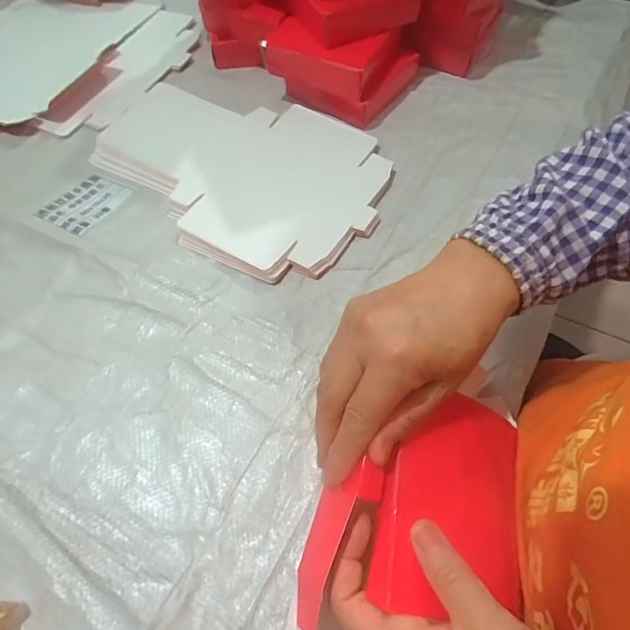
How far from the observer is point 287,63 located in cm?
56.9

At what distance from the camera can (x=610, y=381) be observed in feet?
1.169

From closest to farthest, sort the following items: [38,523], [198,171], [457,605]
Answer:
1. [457,605]
2. [38,523]
3. [198,171]

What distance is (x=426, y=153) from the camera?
567 mm

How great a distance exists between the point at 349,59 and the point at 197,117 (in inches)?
7.94

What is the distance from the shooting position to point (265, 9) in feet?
1.872

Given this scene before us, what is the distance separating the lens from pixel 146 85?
638mm

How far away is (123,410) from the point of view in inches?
16.63

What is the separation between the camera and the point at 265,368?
17.09 inches

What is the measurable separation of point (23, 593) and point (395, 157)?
21.91 inches

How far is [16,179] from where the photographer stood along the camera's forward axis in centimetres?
54.2

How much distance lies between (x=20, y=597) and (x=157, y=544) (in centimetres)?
10.5

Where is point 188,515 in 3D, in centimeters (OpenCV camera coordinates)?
(-10.3, 16.3, 37.9)

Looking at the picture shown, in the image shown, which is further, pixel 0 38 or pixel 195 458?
pixel 0 38

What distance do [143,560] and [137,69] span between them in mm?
617

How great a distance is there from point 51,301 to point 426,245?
39.7cm

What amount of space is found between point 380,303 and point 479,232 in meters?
0.084

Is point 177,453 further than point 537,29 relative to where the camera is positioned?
No

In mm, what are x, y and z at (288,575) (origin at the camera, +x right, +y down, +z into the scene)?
(-20, 198, 353)

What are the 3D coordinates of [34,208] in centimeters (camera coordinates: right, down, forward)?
(-31.4, -12.0, 51.9)

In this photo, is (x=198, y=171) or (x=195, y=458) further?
(x=198, y=171)

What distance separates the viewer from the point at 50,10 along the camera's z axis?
68.9cm

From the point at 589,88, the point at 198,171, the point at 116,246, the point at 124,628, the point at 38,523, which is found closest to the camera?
the point at 124,628
